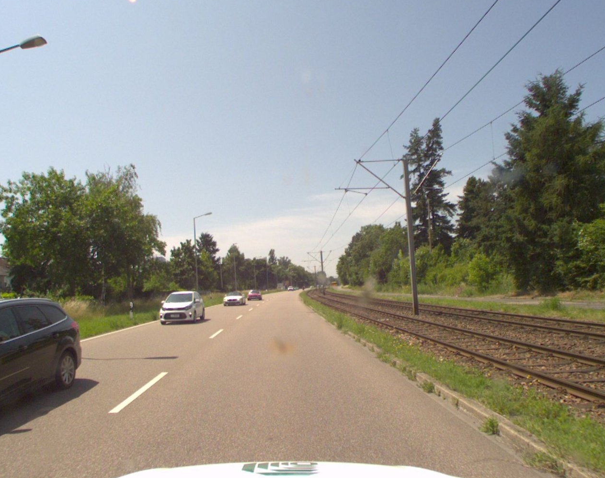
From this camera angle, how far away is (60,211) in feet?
100

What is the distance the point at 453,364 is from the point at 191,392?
14.4ft

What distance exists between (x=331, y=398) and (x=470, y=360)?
378 cm

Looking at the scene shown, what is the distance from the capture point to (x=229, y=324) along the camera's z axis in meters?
18.7

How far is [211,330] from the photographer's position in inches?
633

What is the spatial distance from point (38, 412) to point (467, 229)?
79.4 meters

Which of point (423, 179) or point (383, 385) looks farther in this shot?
point (423, 179)

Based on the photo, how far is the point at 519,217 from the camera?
32098 mm

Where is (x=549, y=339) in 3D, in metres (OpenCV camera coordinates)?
(5.53, 2.29, 10.72)

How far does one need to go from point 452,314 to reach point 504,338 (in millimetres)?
8884

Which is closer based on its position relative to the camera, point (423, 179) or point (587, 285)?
point (423, 179)

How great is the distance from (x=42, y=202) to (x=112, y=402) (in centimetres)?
3059

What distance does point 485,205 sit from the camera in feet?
221

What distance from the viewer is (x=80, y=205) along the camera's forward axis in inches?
1258

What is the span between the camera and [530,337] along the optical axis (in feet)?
37.2

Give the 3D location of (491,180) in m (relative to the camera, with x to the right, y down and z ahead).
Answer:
(25.59, -7.58, 66.78)

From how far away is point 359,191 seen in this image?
72.0 feet

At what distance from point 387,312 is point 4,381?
63.8 feet

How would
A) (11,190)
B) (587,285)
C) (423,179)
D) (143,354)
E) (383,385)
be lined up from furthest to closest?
(11,190)
(587,285)
(423,179)
(143,354)
(383,385)

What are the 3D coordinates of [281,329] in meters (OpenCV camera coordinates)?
(-0.81, 3.17, 16.07)

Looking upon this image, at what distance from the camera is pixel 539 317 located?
1612cm

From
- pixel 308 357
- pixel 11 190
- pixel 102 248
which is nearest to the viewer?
pixel 308 357

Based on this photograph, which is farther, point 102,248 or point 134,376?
point 102,248
